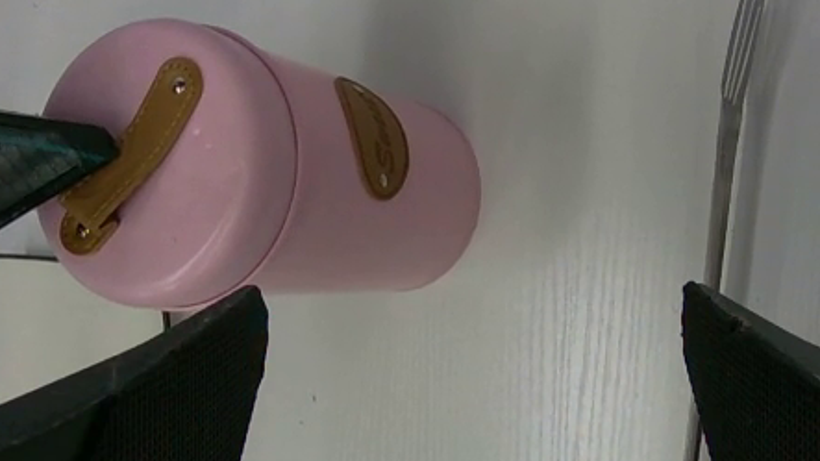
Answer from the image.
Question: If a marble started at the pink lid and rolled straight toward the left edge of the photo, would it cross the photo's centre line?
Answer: No

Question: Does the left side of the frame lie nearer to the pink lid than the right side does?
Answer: Yes

